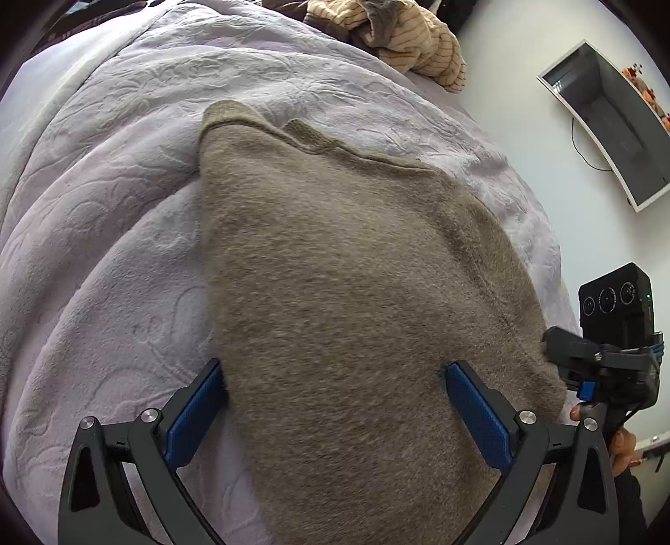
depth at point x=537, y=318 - 16 centimeters.
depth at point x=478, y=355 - 12 centimeters.
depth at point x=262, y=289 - 8 centimeters.
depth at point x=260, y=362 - 8 centimeters.
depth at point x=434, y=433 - 9 centimeters.
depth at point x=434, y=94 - 38 centimeters.
